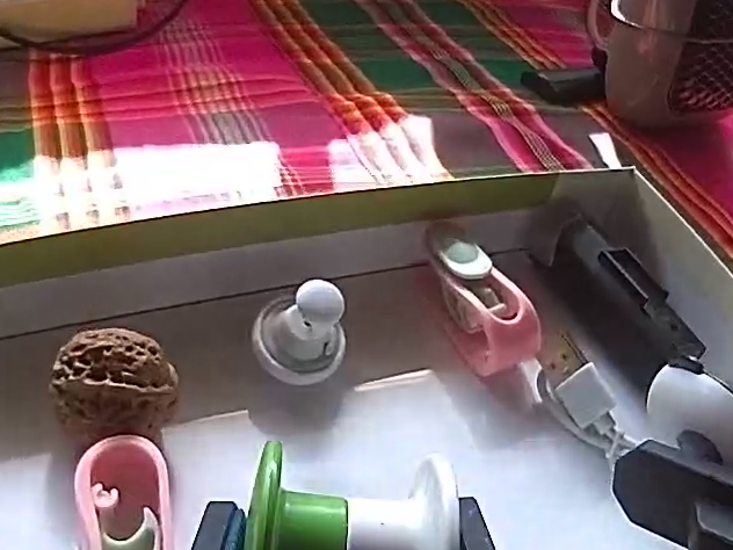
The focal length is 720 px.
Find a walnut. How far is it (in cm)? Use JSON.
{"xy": [109, 380], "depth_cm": 16.0}
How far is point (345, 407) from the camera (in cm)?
19.7
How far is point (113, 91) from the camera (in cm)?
29.2
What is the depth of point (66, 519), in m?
0.16
